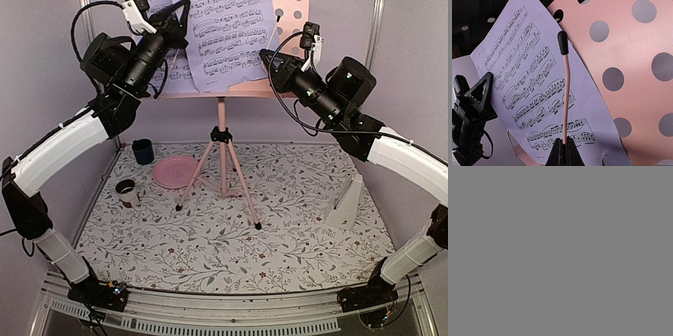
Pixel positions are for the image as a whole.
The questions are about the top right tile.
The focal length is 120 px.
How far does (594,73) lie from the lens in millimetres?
99

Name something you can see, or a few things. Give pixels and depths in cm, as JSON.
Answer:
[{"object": "page", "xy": [531, 86], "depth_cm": 16.2}]

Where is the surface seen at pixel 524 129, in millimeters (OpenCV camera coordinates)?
(-67, 84, 189)

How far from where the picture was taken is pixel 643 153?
0.240ft

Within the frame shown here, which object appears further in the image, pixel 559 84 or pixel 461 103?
pixel 461 103

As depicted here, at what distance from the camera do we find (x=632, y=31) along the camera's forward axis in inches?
2.71

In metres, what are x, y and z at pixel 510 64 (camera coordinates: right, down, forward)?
(-0.088, -0.030, 0.182)

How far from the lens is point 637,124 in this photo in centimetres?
7.6

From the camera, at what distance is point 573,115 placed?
12.1 centimetres

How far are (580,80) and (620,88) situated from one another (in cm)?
3.9

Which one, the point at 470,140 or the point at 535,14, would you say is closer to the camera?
the point at 535,14

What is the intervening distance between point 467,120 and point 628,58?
0.260m

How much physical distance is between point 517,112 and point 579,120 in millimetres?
119

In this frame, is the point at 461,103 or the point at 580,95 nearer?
the point at 580,95

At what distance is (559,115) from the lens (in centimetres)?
13.9

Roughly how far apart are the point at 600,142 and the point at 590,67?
0.075m

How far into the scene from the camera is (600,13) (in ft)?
0.279

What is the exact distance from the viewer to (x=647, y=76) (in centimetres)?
6.8
